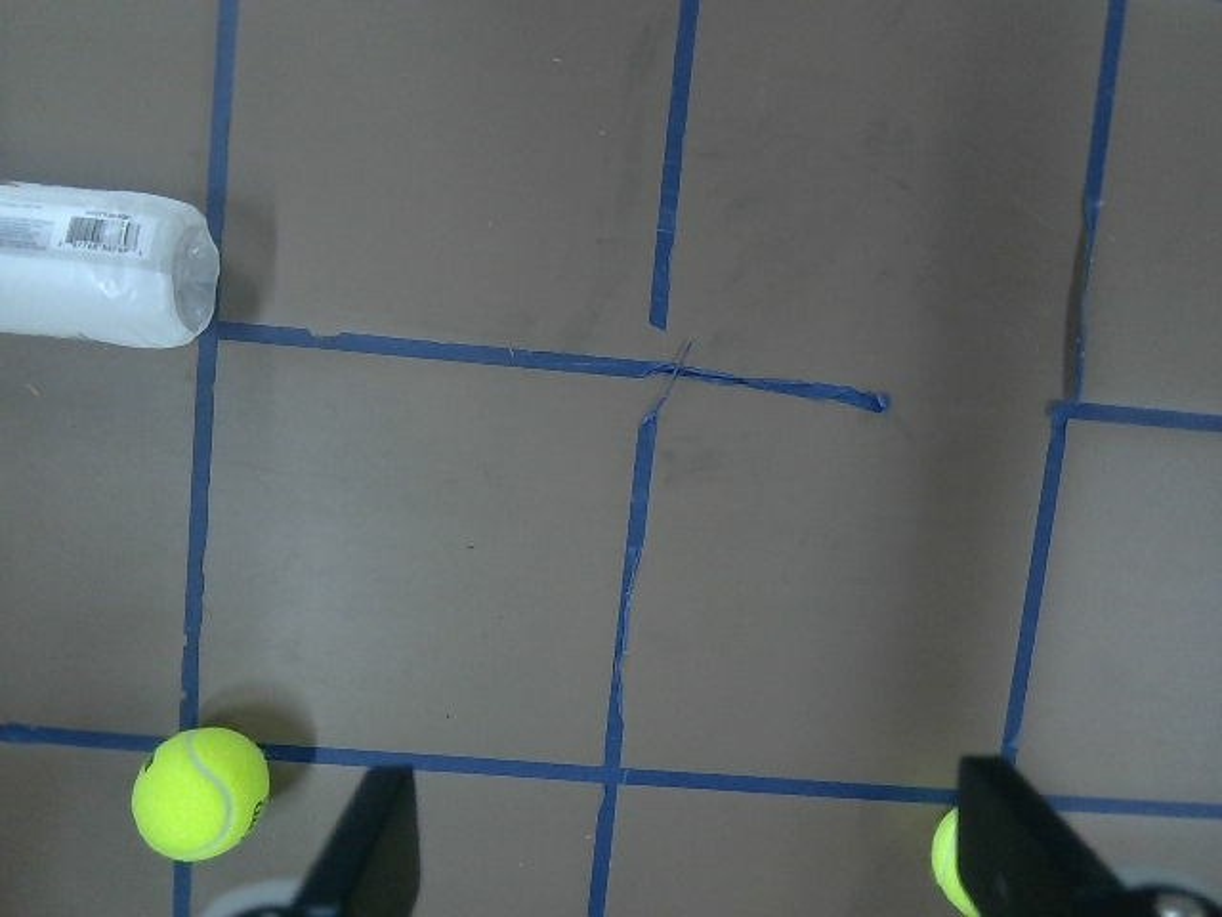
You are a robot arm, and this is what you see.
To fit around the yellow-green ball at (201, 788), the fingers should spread 0.063 meters.
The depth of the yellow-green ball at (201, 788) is 0.452 meters.
